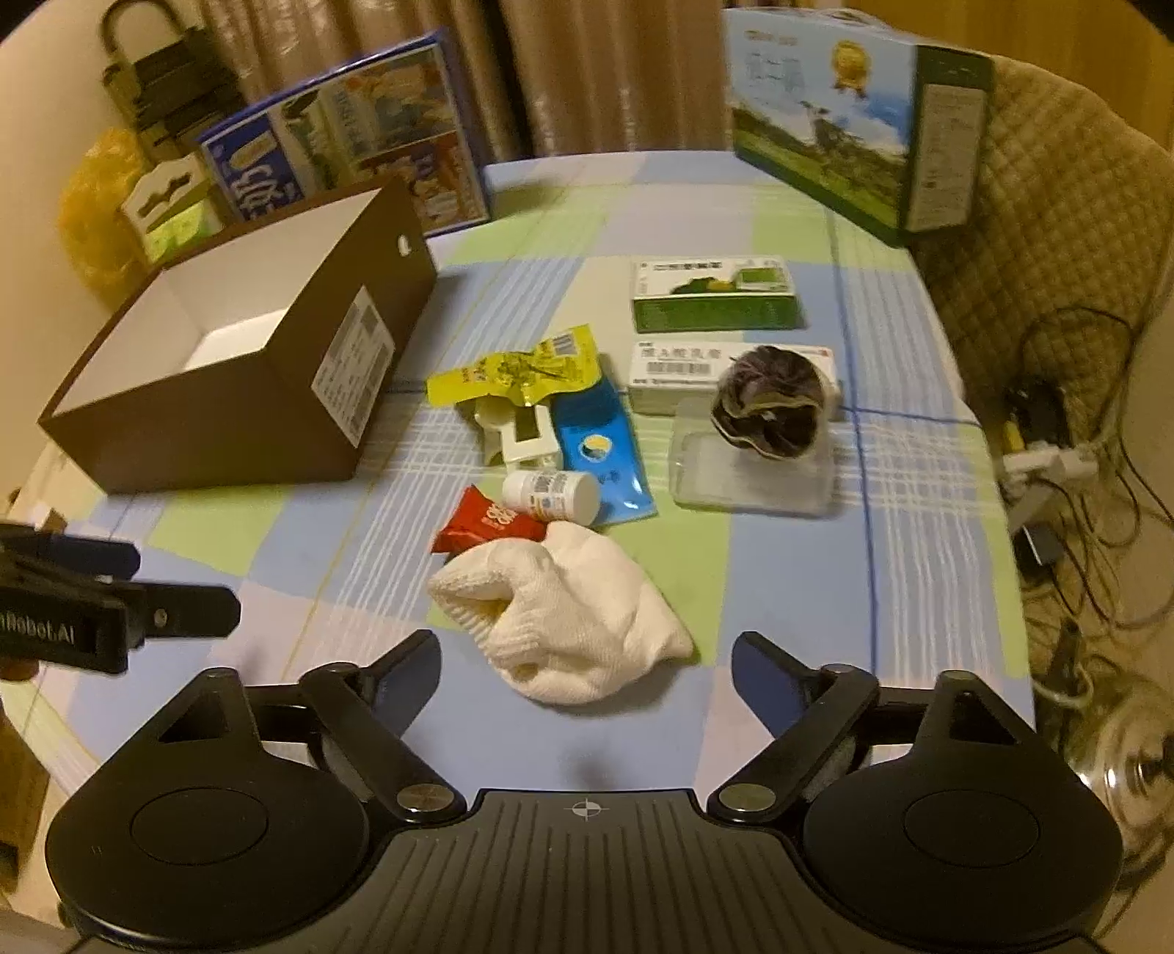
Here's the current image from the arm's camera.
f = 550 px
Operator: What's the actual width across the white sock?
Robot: 7.9 centimeters
